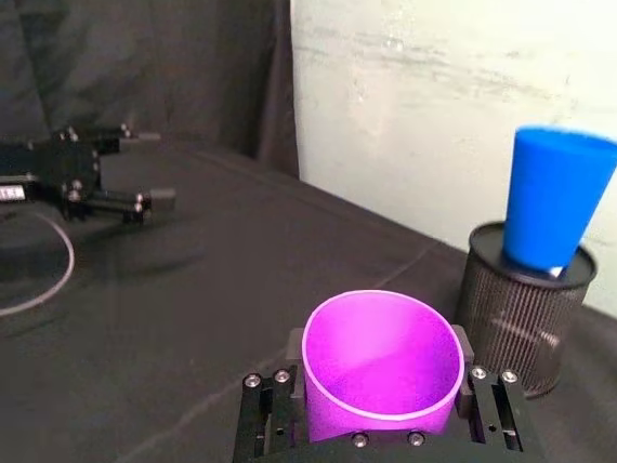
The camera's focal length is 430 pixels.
**Along whichever side is longest, how long is the blue cup at (564, 168)?
[a] 9.6 cm [b] 4.5 cm**
a

**which is nearer, the black cloth at (123, 371) or the blue cup at (564, 168)
[a] the black cloth [b] the blue cup**
b

